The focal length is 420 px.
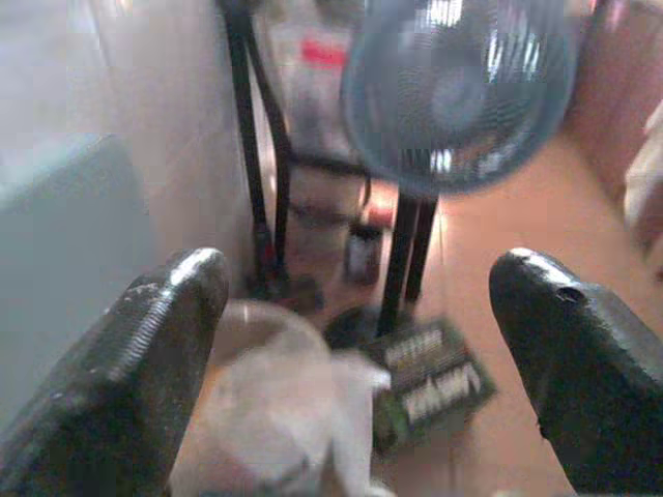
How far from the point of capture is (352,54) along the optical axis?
1.418 feet

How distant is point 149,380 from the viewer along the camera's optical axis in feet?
0.208

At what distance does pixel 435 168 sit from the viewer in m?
0.495

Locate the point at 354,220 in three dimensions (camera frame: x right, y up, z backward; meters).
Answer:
(0.048, 0.067, -1.048)

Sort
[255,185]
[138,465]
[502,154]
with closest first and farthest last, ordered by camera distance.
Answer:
[138,465] < [502,154] < [255,185]

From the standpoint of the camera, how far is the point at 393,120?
1.553 ft

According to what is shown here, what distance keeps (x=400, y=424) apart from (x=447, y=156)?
0.475m

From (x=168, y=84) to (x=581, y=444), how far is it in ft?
2.202

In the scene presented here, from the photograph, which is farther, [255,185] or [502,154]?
[255,185]

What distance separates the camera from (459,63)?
0.433m

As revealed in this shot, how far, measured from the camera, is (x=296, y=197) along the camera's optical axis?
1.030 m

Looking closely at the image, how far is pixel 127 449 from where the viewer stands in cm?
6.1

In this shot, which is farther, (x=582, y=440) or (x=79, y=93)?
(x=79, y=93)

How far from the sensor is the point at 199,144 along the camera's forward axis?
28.84 inches

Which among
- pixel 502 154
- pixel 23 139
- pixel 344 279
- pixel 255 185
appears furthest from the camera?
pixel 344 279

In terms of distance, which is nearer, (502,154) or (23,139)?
(23,139)

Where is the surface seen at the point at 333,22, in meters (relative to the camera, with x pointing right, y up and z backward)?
(-0.004, 0.412, -0.770)

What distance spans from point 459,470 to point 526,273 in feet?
2.807

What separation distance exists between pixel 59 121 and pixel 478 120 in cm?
44.1

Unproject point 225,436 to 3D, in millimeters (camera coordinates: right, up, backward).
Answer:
(-122, -210, -467)

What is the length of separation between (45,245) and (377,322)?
0.635 metres

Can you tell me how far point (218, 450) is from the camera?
46.5cm
